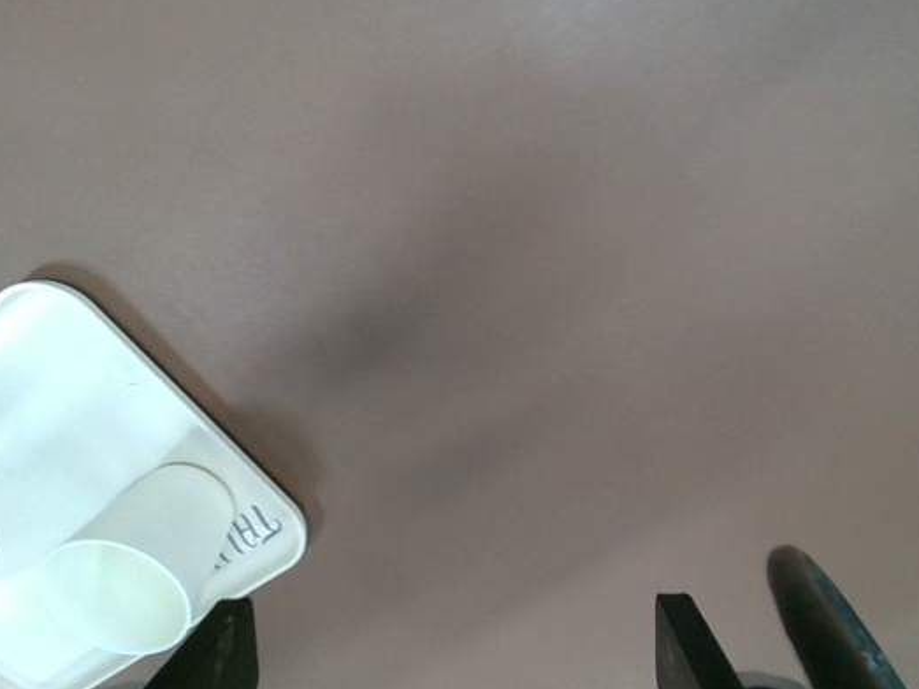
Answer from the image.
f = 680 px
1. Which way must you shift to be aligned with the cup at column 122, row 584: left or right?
Left
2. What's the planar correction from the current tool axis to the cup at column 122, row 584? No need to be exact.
Left by 18 centimetres, then down by 8 centimetres
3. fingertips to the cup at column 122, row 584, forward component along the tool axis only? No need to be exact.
18 centimetres
